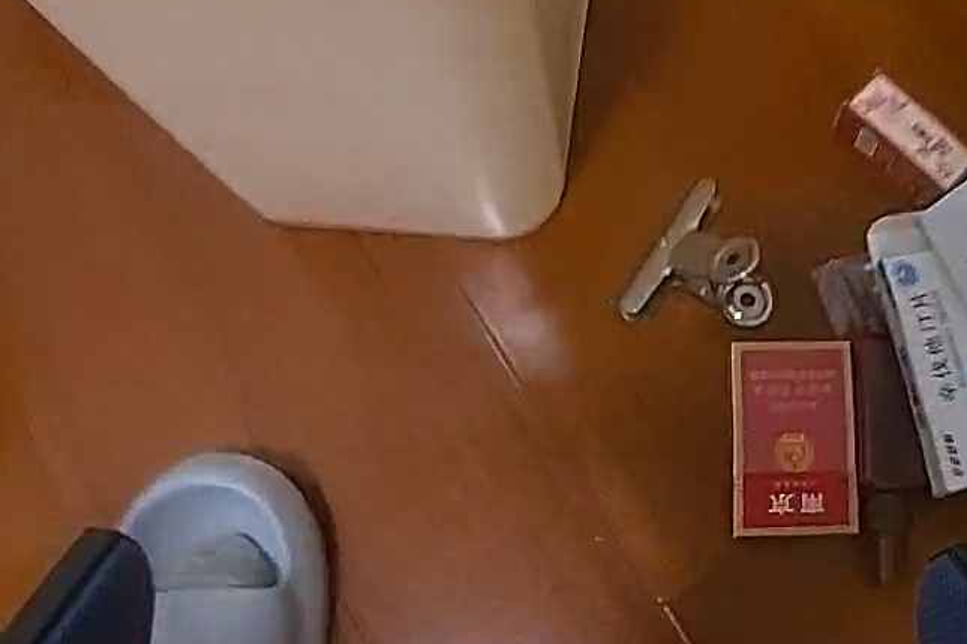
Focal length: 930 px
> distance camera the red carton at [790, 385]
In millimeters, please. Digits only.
413
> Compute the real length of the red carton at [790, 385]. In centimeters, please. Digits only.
8.9
